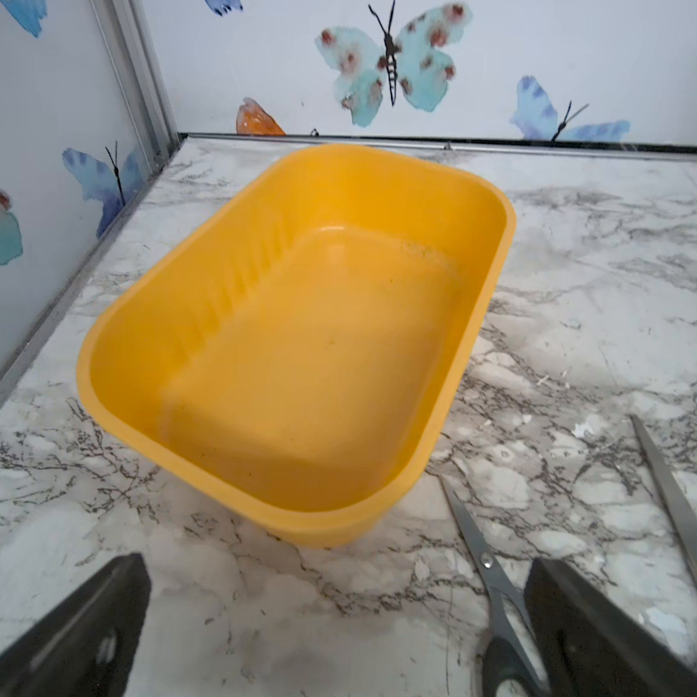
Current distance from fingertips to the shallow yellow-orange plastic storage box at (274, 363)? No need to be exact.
Close to 17 cm.

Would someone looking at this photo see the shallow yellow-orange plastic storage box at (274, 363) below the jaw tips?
No.

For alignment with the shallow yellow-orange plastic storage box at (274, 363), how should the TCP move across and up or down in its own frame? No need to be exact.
Shift 4 cm to the left and 4 cm down.

